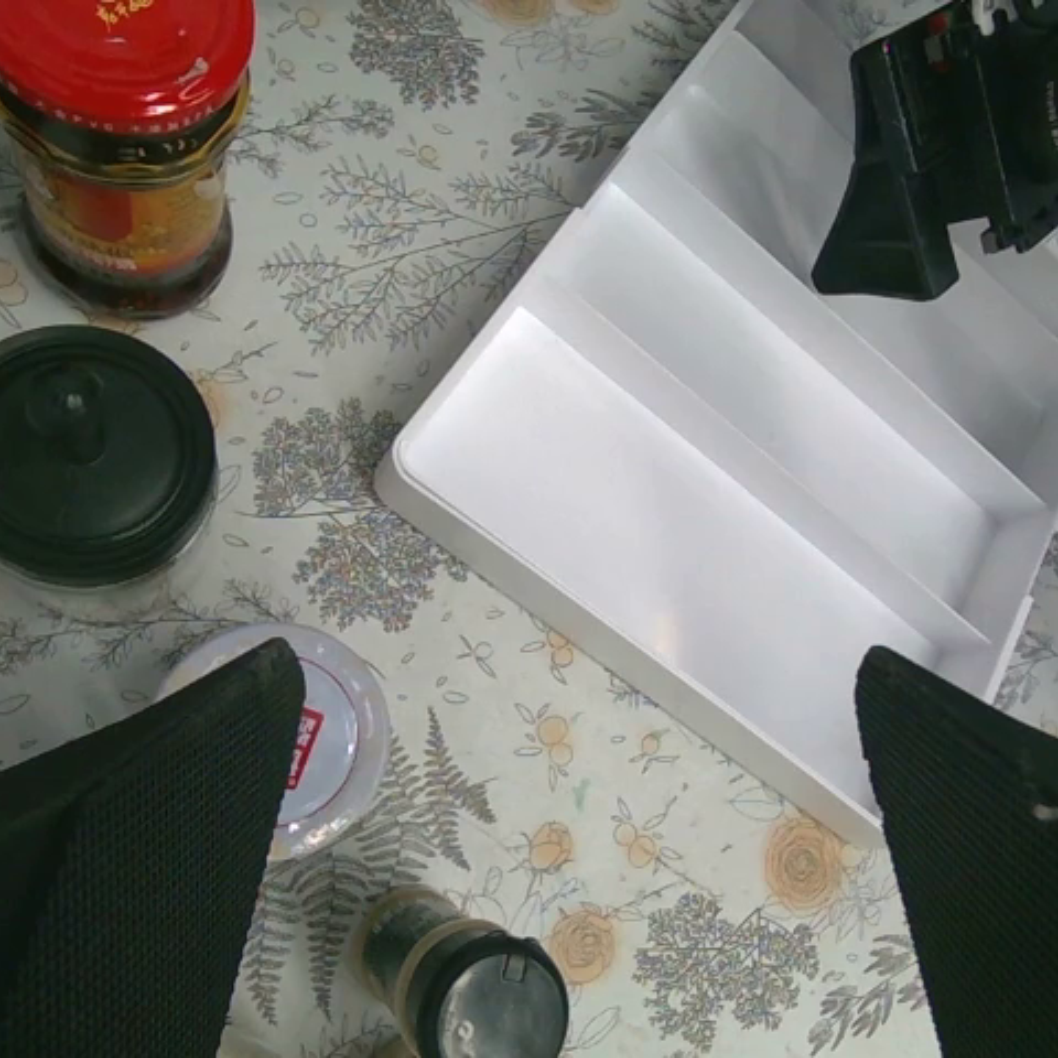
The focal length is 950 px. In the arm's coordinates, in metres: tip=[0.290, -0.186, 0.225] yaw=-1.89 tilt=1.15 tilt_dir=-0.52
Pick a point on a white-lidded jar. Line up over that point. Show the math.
White-lidded jar: at (340, 754)
Going straight down, the gripper lands at: (349, 717)
Error right in the image: about -0.017 m
Error up in the image: about -0.014 m
Image right, in the arm's axes = (cos(yaw), sin(yaw)) = (cos(-1.89), sin(-1.89)) = (-0.314, -0.949)
Image up, in the arm's axes = (-sin(yaw), cos(yaw)) = (0.949, -0.314)
Move = error right * image right + error up * image up = -0.017 * (-0.314, -0.949) + (-0.014) * (0.949, -0.314) = (-0.008, 0.021) m
Target = tip + move = (0.290, -0.186) + (-0.008, 0.021) = (0.282, -0.165) m
Length of the move = sqrt((-0.008)^2 + 0.021^2) = 0.022 m
Lined up already (within 0.02 m)? 0.022 >= 0.02, so no
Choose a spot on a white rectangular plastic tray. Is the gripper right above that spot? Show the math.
White rectangular plastic tray: at (750, 468)
Going straight down, the gripper lands at: (349, 717)
Error right in the image: about 0.166 m
Error up in the image: about 0.112 m
Image right, in the arm's axes = (cos(yaw), sin(yaw)) = (cos(-1.89), sin(-1.89)) = (-0.314, -0.949)
Image up, in the arm's axes = (-sin(yaw), cos(yaw)) = (0.949, -0.314)
Move = error right * image right + error up * image up = 0.166 * (-0.314, -0.949) + 0.112 * (0.949, -0.314) = (0.054, -0.193) m
Target = tip + move = (0.290, -0.186) + (0.054, -0.193) = (0.344, -0.379) m
Length of the move = sqrt(0.054^2 + (-0.193)^2) = 0.200 m
Lined up (within 0.02 m)? 0.200 >= 0.02, so no
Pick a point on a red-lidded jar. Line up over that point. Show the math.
Red-lidded jar: at (113, 76)
Going straight down, the gripper lands at: (349, 717)
Error right in the image: about -0.086 m
Error up in the image: about 0.139 m
Image right, in the arm's axes = (cos(yaw), sin(yaw)) = (cos(-1.89), sin(-1.89)) = (-0.314, -0.949)
Image up, in the arm's axes = (-sin(yaw), cos(yaw)) = (0.949, -0.314)
Move = error right * image right + error up * image up = -0.086 * (-0.314, -0.949) + 0.139 * (0.949, -0.314) = (0.159, 0.038) m
Target = tip + move = (0.290, -0.186) + (0.159, 0.038) = (0.449, -0.148) m
Length of the move = sqrt(0.159^2 + 0.038^2) = 0.163 m
Lined up already (within 0.02 m)? 0.163 >= 0.02, so no
